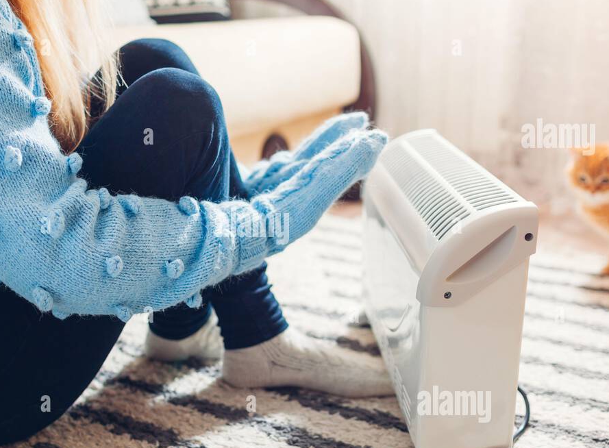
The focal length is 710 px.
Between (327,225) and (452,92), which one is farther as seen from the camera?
(452,92)

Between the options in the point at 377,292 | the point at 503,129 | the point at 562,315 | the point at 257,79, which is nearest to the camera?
the point at 377,292

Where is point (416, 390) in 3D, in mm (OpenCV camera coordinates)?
(120, 178, 759)

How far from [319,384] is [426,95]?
1.30 metres

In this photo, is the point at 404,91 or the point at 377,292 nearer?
the point at 377,292

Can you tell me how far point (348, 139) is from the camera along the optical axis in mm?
789

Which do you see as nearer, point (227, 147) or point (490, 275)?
point (490, 275)

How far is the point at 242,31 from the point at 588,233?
0.93 meters

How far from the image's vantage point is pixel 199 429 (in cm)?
86

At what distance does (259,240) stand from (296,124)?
1.13 meters

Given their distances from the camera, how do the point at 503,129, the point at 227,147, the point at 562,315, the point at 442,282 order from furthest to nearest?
the point at 503,129 → the point at 562,315 → the point at 227,147 → the point at 442,282

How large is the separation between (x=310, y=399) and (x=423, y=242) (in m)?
0.31

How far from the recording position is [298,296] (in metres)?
1.27

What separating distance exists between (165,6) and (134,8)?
0.48 feet

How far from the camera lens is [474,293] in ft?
2.31

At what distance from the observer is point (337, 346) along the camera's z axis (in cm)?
106

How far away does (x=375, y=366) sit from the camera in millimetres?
983

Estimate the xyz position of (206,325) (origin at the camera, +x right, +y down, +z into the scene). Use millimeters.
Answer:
(-144, 149, 1029)

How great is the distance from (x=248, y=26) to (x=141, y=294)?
43.4 inches

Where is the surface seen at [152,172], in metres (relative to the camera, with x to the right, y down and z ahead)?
(-0.15, -0.05, 0.70)

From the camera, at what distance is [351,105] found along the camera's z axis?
2.10 metres

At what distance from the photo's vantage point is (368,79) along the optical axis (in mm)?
2071

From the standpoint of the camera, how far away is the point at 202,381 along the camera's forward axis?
0.97 meters
